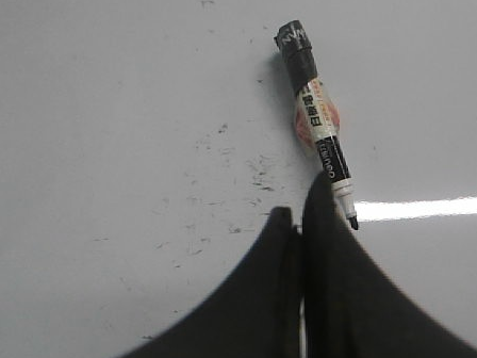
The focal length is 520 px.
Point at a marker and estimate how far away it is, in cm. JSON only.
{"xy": [316, 116], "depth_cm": 32.2}
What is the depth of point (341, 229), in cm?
10.6
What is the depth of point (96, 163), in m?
0.341
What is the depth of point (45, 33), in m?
0.362
